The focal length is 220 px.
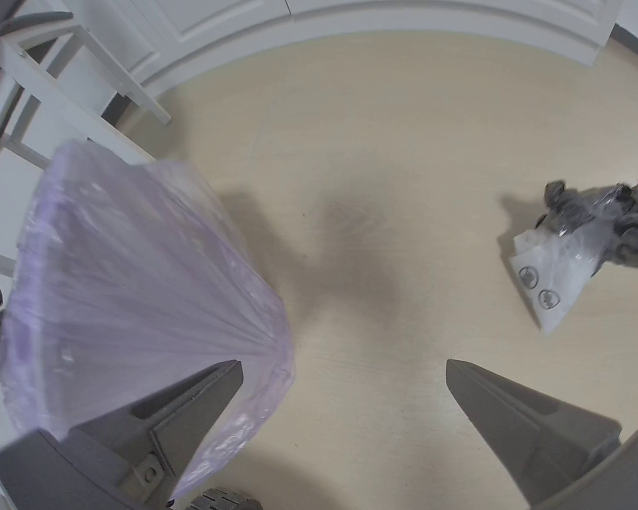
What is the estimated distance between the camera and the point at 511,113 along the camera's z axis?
0.802 ft

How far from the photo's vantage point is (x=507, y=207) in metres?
0.219

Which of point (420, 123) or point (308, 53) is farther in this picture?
point (308, 53)

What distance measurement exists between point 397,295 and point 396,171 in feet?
0.540

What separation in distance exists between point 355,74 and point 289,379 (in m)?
0.525

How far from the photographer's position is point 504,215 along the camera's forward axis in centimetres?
21.8

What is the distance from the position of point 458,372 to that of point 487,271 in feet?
0.635

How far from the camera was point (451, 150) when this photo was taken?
0.857 ft

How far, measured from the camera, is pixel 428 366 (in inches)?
8.17

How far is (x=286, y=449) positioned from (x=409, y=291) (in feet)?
0.823

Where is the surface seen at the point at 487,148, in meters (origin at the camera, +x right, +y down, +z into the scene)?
(0.237, -0.153, 0.245)

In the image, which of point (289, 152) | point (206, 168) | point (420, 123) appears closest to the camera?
point (420, 123)

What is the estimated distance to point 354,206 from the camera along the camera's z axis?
28.3 cm

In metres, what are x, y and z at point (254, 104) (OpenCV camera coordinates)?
(-0.144, -0.321, 0.418)

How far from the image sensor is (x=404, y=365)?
0.217 metres

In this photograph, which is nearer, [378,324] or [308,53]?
[378,324]

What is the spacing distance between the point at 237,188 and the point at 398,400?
0.379 m

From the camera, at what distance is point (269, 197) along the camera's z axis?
33.0cm

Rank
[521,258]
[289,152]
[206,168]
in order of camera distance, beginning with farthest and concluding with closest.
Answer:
[206,168], [289,152], [521,258]

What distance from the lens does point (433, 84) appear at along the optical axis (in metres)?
0.300

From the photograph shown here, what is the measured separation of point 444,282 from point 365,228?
0.371ft

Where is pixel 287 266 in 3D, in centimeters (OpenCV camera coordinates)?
(-4.1, 1.4, 29.1)

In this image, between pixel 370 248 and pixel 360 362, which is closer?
pixel 360 362
